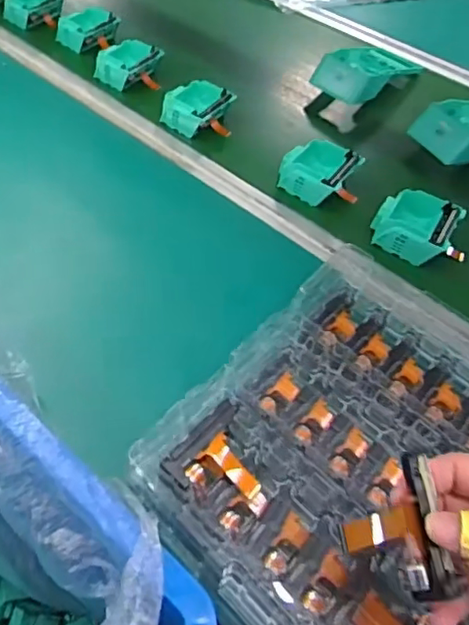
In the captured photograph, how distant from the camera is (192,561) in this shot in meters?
0.435

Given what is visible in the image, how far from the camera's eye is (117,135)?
0.749 metres

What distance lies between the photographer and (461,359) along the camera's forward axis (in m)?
0.519

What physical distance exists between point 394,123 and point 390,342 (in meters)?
0.389

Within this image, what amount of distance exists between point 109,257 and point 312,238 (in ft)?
1.018

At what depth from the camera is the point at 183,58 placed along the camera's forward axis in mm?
1155

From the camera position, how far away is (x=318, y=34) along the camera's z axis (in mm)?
966

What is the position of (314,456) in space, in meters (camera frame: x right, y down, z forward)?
(0.055, 0.097, 0.449)

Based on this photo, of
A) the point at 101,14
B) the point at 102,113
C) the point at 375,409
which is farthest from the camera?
the point at 101,14

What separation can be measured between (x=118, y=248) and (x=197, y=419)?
0.407 meters

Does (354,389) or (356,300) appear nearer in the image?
(354,389)

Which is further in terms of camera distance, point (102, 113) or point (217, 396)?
point (102, 113)

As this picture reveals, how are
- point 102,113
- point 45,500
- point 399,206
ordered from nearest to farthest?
point 45,500, point 399,206, point 102,113

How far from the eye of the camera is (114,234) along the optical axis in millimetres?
800

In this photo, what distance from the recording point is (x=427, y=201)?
0.667 m

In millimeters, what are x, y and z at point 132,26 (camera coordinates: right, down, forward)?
(-222, -621, 1181)

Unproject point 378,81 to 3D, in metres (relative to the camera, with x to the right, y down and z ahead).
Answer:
(0.206, -0.330, 0.801)

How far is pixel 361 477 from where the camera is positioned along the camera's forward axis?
461 mm

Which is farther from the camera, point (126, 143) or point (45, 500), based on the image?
point (126, 143)

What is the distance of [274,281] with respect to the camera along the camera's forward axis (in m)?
0.667

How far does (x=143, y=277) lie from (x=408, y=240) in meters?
0.345

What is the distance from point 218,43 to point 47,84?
45.3 centimetres

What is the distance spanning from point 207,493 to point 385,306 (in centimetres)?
22.2
